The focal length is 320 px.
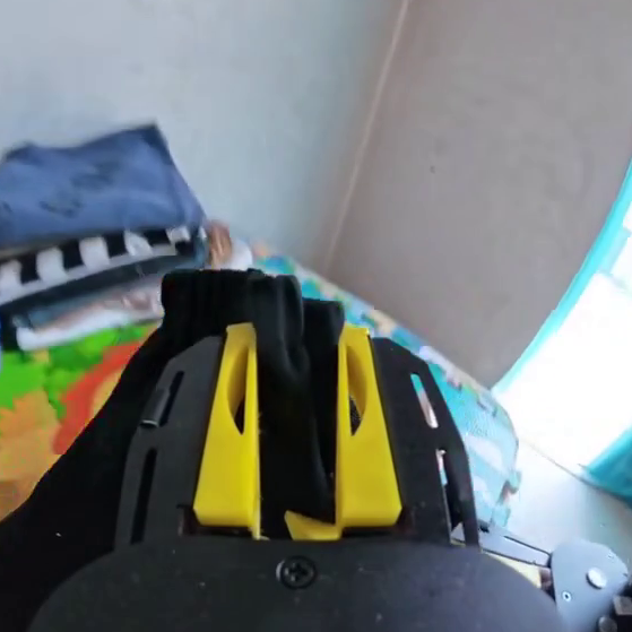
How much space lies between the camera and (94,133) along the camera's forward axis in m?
0.54

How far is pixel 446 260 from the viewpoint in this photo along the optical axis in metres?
1.31

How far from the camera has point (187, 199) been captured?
1.509 ft

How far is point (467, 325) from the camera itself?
1.35m

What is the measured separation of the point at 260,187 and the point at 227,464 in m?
1.10

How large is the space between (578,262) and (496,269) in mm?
336

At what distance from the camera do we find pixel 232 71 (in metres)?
0.69

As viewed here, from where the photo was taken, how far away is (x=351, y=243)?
5.172 ft

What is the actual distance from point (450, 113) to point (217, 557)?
1.44 meters

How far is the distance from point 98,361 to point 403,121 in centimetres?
138.7

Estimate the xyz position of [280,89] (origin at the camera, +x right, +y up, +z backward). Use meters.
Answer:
(-0.104, 0.710, -0.851)

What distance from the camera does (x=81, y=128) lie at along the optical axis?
1.656ft

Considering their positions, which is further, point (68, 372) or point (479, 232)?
point (479, 232)

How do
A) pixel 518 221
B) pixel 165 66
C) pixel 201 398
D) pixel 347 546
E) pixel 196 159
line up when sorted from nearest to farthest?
pixel 347 546 < pixel 201 398 < pixel 165 66 < pixel 196 159 < pixel 518 221

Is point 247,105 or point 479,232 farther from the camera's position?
point 479,232

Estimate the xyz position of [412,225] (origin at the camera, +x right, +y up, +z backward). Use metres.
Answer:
(0.429, 0.402, -1.350)

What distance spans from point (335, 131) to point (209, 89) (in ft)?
1.99

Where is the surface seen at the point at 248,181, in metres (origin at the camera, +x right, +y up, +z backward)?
(-0.223, 0.447, -0.988)

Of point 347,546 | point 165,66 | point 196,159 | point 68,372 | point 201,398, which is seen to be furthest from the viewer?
point 196,159

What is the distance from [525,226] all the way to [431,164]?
0.46 metres

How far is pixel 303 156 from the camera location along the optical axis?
1.11 metres

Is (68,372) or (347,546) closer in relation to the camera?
(347,546)

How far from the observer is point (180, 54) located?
565 millimetres
